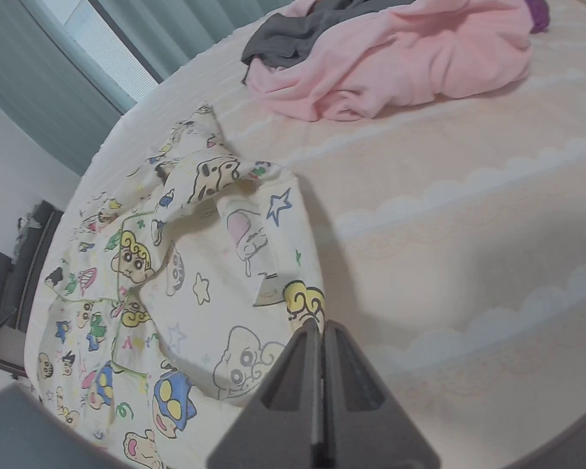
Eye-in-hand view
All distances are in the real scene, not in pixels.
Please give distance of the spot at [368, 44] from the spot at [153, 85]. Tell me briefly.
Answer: Somewhere around 190.8 cm.
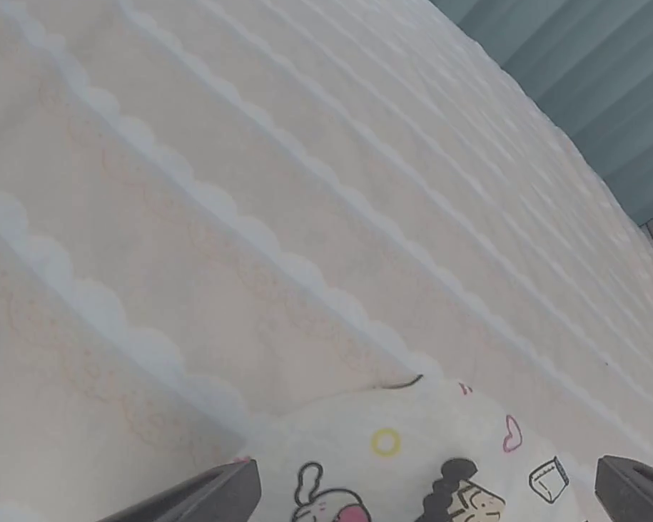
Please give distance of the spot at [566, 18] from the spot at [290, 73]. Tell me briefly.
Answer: Somewhere around 116.5 cm.
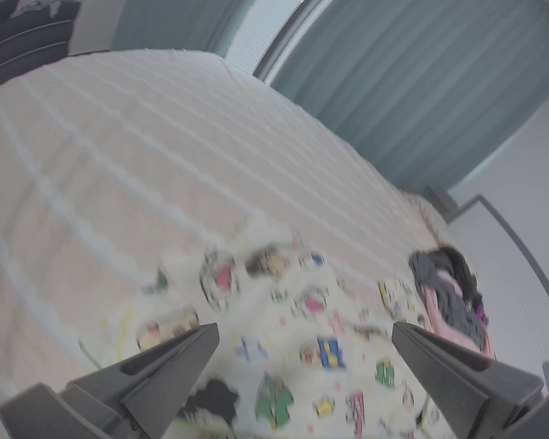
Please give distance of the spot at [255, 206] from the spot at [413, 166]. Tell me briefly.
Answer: Somewhere around 156.9 cm.
